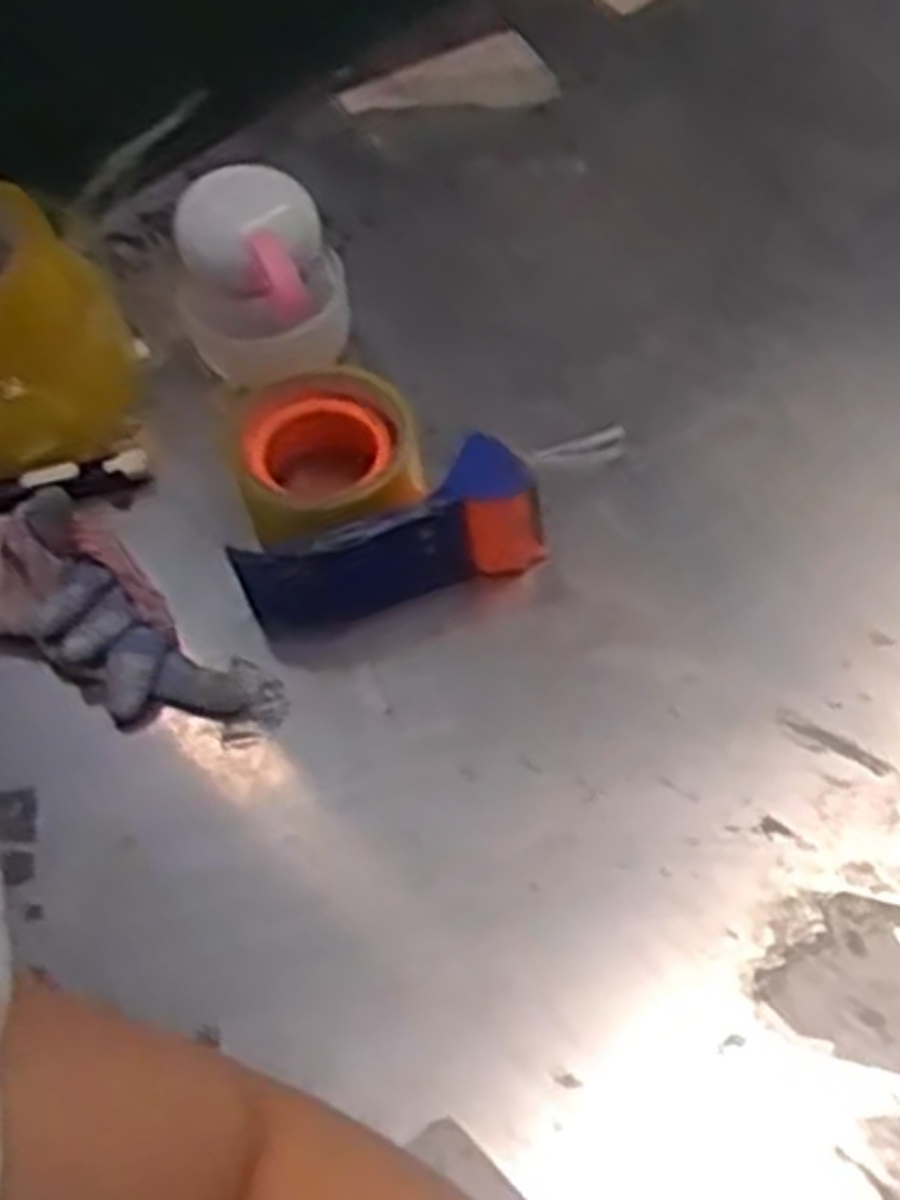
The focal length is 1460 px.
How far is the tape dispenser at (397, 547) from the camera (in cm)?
68.2
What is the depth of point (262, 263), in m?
0.653
